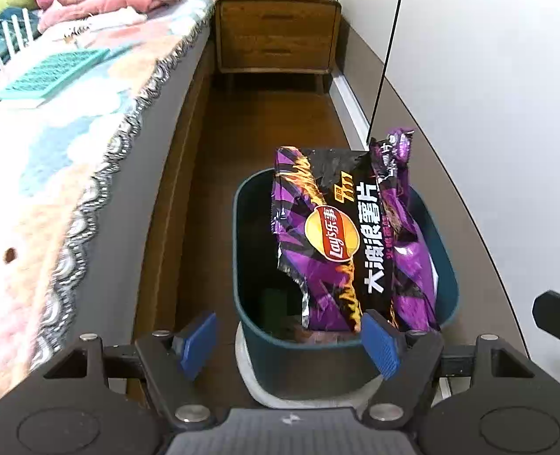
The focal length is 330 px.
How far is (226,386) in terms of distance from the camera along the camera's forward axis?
64.5 cm

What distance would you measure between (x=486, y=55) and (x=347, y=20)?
94.3 centimetres

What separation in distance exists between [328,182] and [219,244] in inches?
22.14

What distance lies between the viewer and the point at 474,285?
19.86 inches

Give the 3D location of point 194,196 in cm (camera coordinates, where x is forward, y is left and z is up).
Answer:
(97.5, 26.0, 9.4)

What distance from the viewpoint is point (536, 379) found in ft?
0.188

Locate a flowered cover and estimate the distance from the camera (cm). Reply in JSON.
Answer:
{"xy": [51, 164], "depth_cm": 35.0}

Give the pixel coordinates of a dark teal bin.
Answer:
[245, 252]

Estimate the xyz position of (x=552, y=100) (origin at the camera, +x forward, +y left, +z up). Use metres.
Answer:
(0.295, -0.351, 0.173)

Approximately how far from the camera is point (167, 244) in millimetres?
568

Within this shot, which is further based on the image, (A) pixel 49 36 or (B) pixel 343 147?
(B) pixel 343 147

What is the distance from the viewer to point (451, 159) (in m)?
0.568

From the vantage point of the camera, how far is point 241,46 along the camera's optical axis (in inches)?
48.23

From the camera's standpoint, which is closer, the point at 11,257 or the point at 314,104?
the point at 11,257

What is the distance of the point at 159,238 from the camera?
548 millimetres

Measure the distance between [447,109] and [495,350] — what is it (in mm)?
613

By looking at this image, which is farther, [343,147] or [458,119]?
[343,147]

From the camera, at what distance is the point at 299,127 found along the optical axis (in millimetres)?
1245

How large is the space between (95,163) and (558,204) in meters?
0.590
